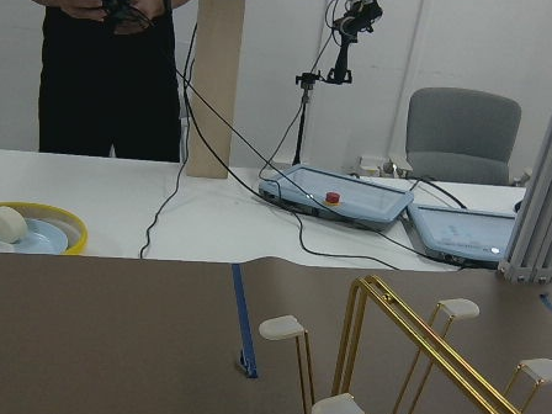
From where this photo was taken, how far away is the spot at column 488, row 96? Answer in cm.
208.1 cm

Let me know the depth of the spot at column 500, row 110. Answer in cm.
205.0 cm

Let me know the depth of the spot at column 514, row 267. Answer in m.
0.762 m

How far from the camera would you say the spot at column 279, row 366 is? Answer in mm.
539 mm

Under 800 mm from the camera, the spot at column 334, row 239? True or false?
false

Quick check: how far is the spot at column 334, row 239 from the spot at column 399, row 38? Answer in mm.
1794 mm

